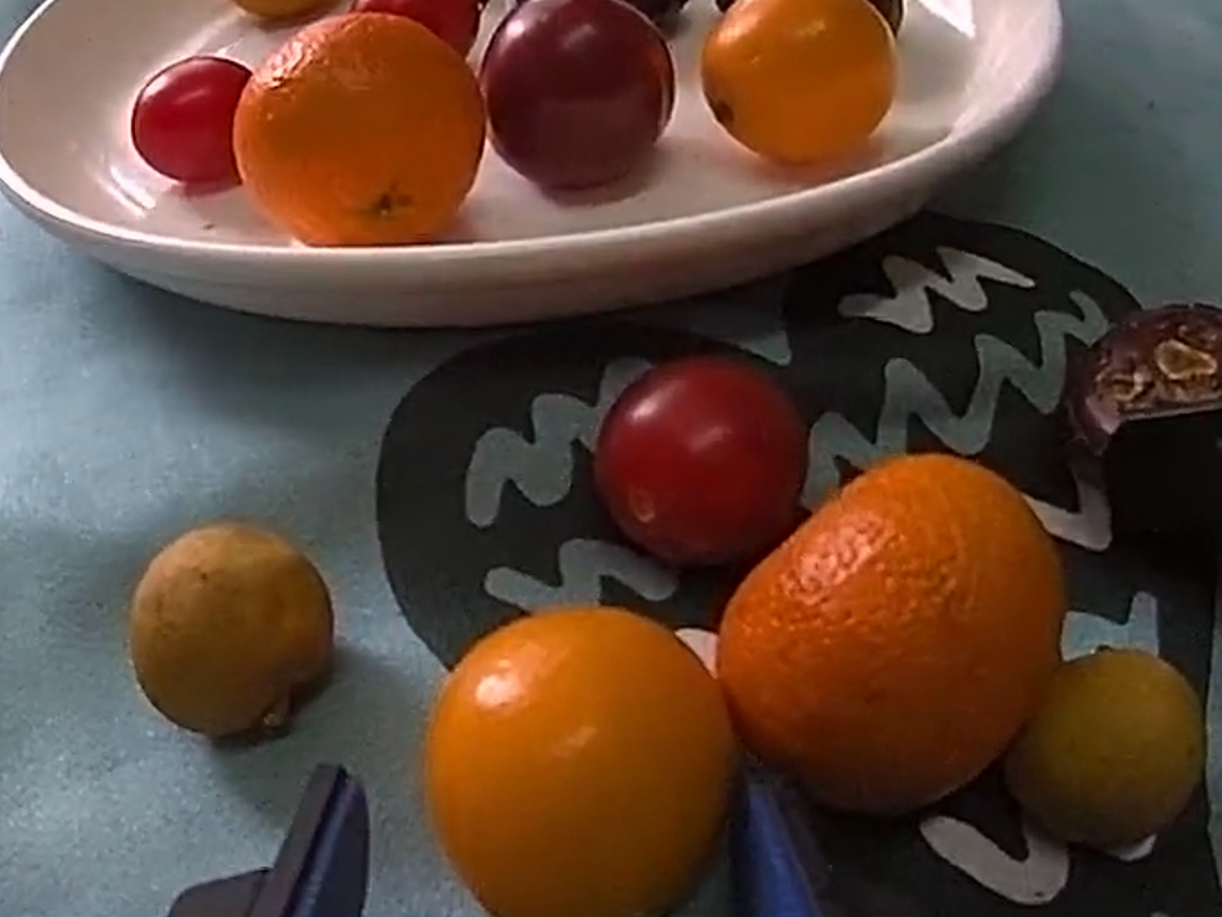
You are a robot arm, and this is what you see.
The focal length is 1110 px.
Is the orange-yellow fruit at (888,646) to the left or right of the red tomato at (699,452) in the image? Answer: Right.
Is the red tomato at (699,452) too wide to fit between gripper fingers that open to 1.6 cm? Answer: Yes.
In the displayed image, does the orange-yellow fruit at (888,646) lie down or up relative to the red tomato at (699,452)? Answer: Down.
